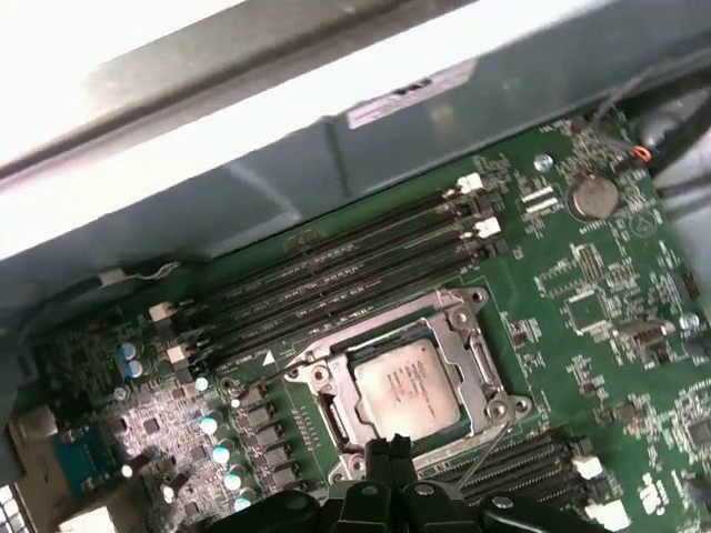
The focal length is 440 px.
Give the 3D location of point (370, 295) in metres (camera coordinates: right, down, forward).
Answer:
(0.008, 0.011, 0.206)

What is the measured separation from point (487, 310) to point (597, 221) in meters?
0.066

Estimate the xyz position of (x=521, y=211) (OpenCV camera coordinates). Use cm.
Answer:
(7.9, -2.9, 20.6)

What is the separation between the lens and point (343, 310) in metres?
0.207

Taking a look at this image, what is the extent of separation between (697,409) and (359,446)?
0.527 ft

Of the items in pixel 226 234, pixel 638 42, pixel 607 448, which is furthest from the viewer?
pixel 607 448

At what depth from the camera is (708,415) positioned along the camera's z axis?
0.675ft

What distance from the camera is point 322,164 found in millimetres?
128

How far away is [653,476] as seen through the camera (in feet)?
0.679

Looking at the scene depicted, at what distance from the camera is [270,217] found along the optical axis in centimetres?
18.2

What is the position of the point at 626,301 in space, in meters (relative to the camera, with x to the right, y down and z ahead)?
(0.128, 0.013, 0.205)

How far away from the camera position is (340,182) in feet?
0.529

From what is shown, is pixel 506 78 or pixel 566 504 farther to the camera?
pixel 566 504

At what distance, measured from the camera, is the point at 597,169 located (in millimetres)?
203

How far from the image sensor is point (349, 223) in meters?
0.207

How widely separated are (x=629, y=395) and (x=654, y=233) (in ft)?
0.254

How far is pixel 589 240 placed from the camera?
0.205 metres

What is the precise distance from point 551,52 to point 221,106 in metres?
0.095

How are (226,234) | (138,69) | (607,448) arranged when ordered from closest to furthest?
(138,69) → (226,234) → (607,448)

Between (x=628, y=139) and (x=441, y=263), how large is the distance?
0.105 m

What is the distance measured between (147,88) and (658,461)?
25.4 cm

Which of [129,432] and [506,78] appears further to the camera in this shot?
[129,432]

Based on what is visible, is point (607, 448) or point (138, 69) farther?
point (607, 448)
